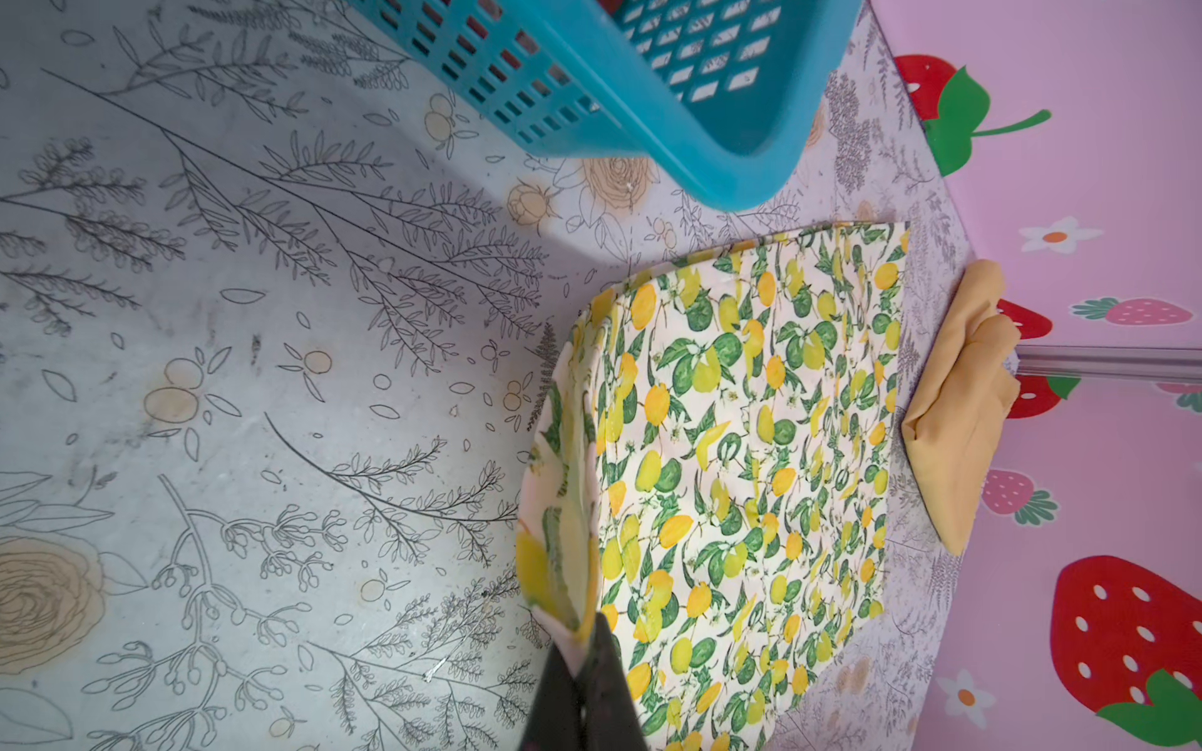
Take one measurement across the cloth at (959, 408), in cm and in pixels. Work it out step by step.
Actual size: about 24.8 cm
Opposite edges: (926, 507), (1004, 279)
Apparent size = sqrt((1004 - 926)^2 + (507 - 279)^2) = 241 px
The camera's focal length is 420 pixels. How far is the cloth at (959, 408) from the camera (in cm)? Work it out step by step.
Distance from the camera = focal length * actual size / apparent size = 420 * 24.8 / 241 = 43.2 cm
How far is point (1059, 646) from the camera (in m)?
0.53
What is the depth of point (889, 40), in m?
0.35
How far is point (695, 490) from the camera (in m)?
0.26
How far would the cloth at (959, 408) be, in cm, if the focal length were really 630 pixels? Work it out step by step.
Distance from the camera = focal length * actual size / apparent size = 630 * 24.8 / 241 = 64.8 cm
